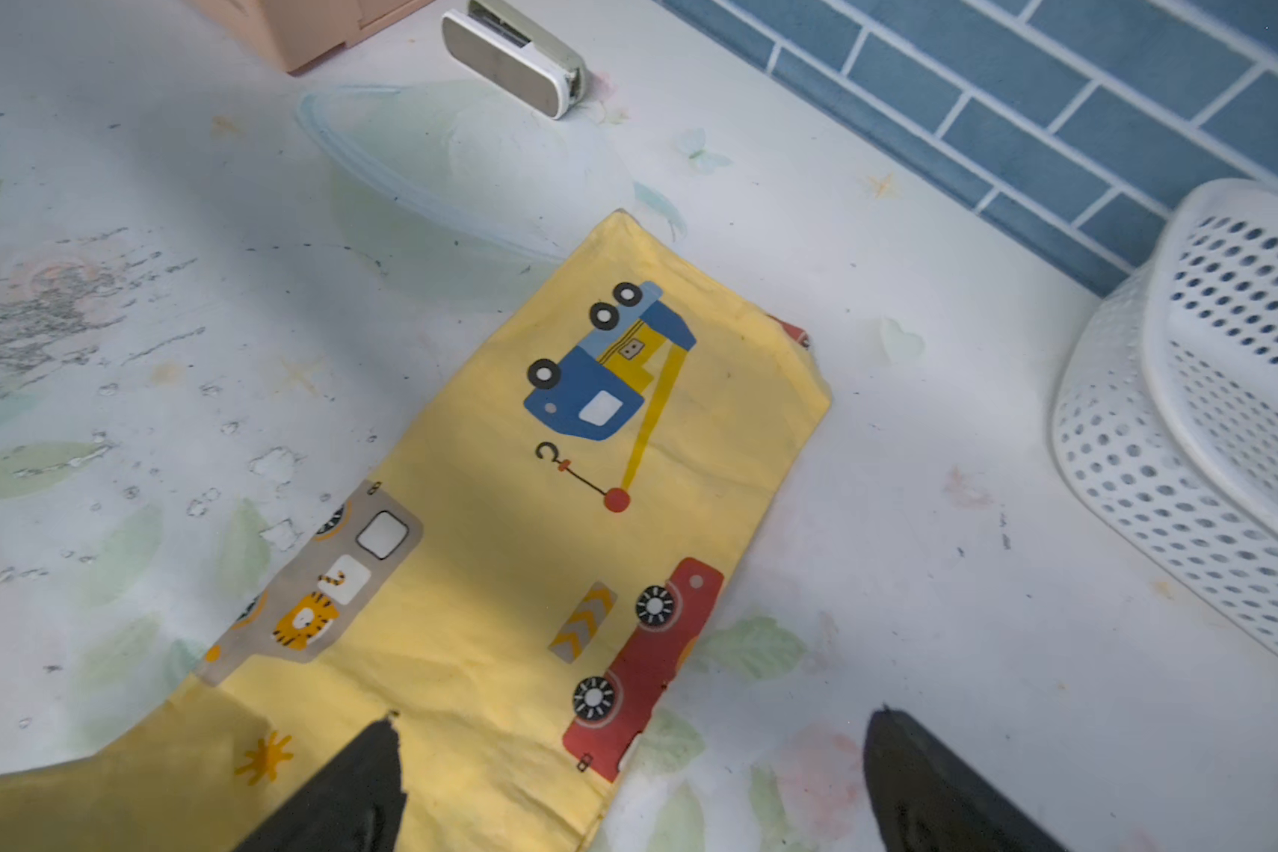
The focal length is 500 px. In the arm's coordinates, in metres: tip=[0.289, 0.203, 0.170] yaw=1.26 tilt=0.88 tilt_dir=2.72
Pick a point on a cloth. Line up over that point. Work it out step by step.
Cloth: pixel (494, 602)
Going straight down, the gripper lands at: (576, 702)
Error right in the picture ≈ -0.043 m
Error up in the picture ≈ 0.042 m
Picture right, in the arm's axes = (cos(yaw), sin(yaw)) = (cos(1.26), sin(1.26)) = (0.306, 0.952)
Picture up, in the arm's axes = (-sin(yaw), cos(yaw)) = (-0.952, 0.306)
Move = error right × picture right + error up × picture up = -0.043 × (0.306, 0.952) + 0.042 × (-0.952, 0.306) = (-0.053, -0.028) m
New position = tip + move = (0.289, 0.203) + (-0.053, -0.028) = (0.236, 0.175) m
Length of the move = √((-0.053)² + (-0.028)²) = 0.060 m
Already lined up (within 0.02 m)? 0.060 ≥ 0.02, so no
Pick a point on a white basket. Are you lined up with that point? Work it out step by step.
White basket: pixel (1192, 424)
Going straight down, the gripper lands at: (576, 702)
Error right in the picture ≈ 0.290 m
Error up in the picture ≈ 0.120 m
Picture right, in the arm's axes = (cos(yaw), sin(yaw)) = (cos(1.26), sin(1.26)) = (0.306, 0.952)
Picture up, in the arm's axes = (-sin(yaw), cos(yaw)) = (-0.952, 0.306)
Move = error right × picture right + error up × picture up = 0.290 × (0.306, 0.952) + 0.120 × (-0.952, 0.306) = (-0.026, 0.313) m
New position = tip + move = (0.289, 0.203) + (-0.026, 0.313) = (0.263, 0.516) m
Length of the move = √((-0.026)² + 0.313²) = 0.314 m
Lined up (within 0.02 m)? 0.314 ≥ 0.02, so no
